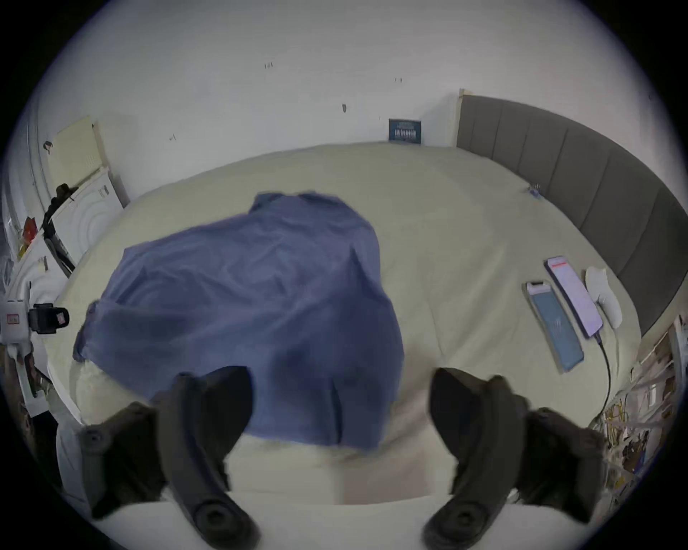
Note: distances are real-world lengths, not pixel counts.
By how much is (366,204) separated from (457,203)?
8.81 inches

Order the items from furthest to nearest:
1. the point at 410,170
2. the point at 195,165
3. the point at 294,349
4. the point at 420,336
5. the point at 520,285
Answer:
the point at 195,165 → the point at 410,170 → the point at 520,285 → the point at 420,336 → the point at 294,349

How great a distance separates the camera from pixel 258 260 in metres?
0.26

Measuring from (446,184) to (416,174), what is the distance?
0.11 m

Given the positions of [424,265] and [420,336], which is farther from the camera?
[424,265]

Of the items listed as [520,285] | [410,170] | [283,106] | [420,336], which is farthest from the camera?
[283,106]

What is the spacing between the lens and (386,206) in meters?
0.42

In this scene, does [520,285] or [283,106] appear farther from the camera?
[283,106]

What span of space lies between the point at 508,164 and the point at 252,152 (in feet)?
3.79

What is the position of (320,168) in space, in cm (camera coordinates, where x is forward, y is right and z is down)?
(65.1, -8.5, -37.8)

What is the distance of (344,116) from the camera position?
31.34 inches

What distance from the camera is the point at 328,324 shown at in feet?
0.69

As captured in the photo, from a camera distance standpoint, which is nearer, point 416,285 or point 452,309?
point 452,309

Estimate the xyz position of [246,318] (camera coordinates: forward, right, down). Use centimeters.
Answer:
(21.2, -11.1, 5.0)

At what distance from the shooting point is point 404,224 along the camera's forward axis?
0.37m

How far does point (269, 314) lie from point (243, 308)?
3.5 centimetres

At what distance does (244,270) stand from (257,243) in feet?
0.17

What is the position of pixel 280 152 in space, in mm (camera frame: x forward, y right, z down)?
(890, -330, -635)

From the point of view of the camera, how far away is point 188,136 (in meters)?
0.72

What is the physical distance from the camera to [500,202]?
0.41 meters

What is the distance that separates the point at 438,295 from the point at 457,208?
0.889ft

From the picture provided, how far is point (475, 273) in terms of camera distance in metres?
0.27

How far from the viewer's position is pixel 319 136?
2.806 ft
